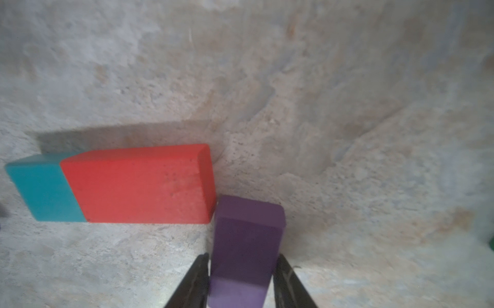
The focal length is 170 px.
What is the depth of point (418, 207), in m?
0.08
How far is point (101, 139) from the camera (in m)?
0.09
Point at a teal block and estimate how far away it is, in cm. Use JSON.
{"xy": [35, 172], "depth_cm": 7.6}
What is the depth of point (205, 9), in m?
0.06
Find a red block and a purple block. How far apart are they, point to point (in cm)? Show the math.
Red block: pixel (139, 185), depth ≈ 7.1 cm
Purple block: pixel (244, 233), depth ≈ 7.5 cm
Difference in the image plane ≈ 4.7 cm
Depth difference = 7.5 - 7.1 = 0.4 cm
Distance = sqrt(difference in the image plane^2 + depth difference^2) = sqrt(4.7^2 + 0.4^2) = 4.7 cm
